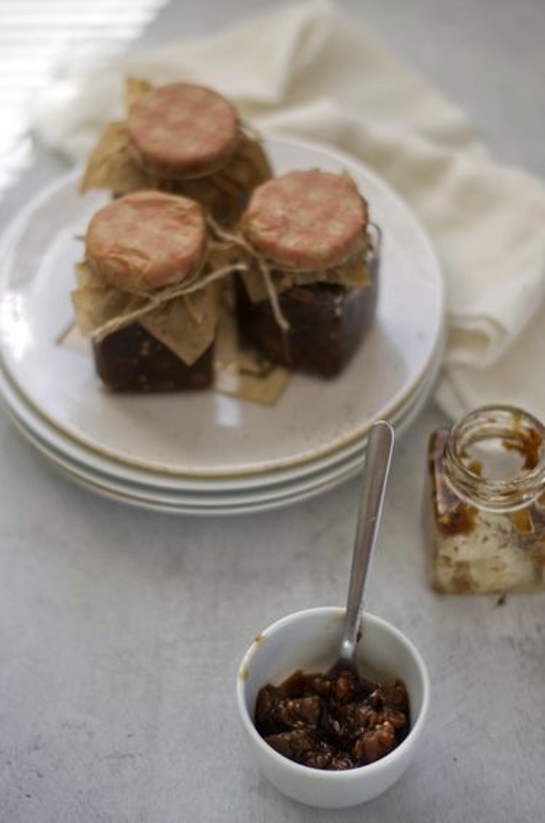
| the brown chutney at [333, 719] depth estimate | 0.778m |
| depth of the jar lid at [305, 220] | 0.865m |
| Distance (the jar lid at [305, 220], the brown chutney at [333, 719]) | 0.233m |
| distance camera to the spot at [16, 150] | 1.074m |
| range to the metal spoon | 0.781m |
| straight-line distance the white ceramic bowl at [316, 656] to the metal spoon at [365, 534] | 0.061m |
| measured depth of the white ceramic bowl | 0.803m |
